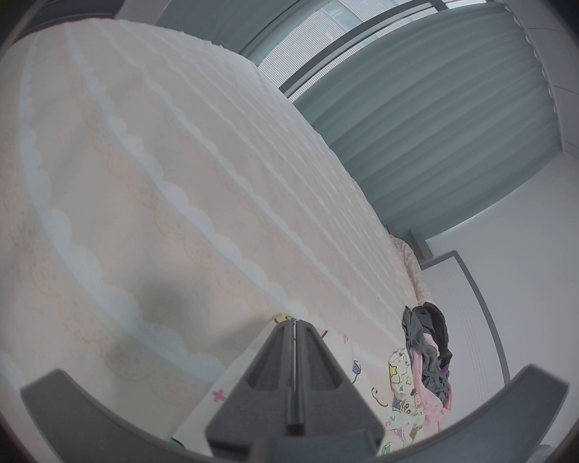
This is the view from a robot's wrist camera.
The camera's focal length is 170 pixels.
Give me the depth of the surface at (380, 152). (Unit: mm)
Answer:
Approximately 1095 mm
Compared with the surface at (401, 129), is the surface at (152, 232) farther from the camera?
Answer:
No
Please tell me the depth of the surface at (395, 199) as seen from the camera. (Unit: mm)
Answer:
Approximately 1277 mm
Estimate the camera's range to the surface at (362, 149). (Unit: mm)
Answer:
Approximately 1116 mm
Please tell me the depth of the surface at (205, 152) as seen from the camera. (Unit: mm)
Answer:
Approximately 155 mm
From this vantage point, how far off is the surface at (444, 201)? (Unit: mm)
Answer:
Approximately 1159 mm
